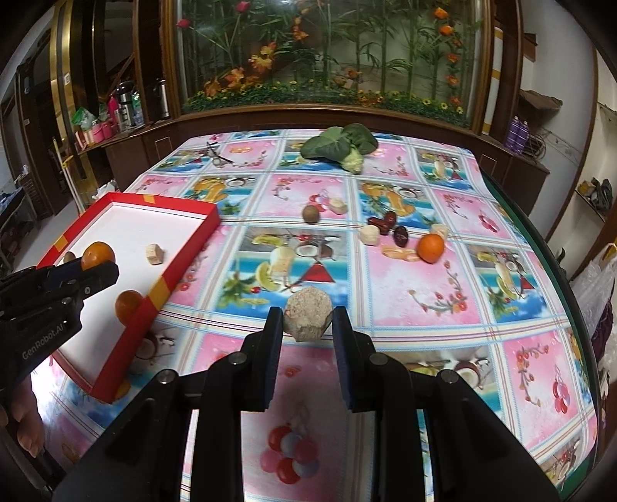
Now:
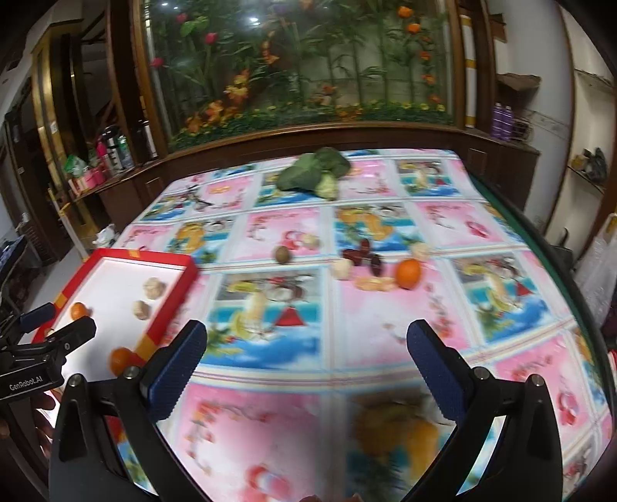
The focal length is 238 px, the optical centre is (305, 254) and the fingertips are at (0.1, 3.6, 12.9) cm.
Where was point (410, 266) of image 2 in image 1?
[434, 241]
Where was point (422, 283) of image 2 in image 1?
[441, 260]
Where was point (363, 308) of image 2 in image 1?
[388, 273]
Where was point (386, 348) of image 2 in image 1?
[411, 311]
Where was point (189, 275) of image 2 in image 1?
[210, 225]
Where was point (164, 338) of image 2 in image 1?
[179, 284]
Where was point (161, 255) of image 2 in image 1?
[180, 202]
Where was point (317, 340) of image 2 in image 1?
[345, 298]
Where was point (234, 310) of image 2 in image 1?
[259, 261]
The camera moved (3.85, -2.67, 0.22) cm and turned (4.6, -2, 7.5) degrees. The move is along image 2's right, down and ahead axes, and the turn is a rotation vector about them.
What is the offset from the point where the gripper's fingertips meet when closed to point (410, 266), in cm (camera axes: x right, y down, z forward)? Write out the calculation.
In image 1: (434, 241)
Lens distortion: too large to triangulate
Estimated depth ~ 21.9 cm
Right of the camera ~ 10.3 cm
Down from the camera ~ 1.2 cm
From the fingertips = (right, down, depth) - fingertips = (10.3, 1.2, 21.9) - (0.1, 3.6, 12.9) = (10.2, -2.4, 9.0) cm
If I closed now, would that point be between the fingertips? no
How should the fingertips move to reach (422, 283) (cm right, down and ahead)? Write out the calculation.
In image 1: (441, 260)
Lens distortion: too large to triangulate
Estimated depth ~ 23.3 cm
Right of the camera ~ 12.5 cm
Down from the camera ~ 3.1 cm
From the fingertips = (right, down, depth) - fingertips = (12.5, 3.1, 23.3) - (0.1, 3.6, 12.9) = (12.4, -0.5, 10.4) cm
If I closed now, would that point be between the fingertips? no
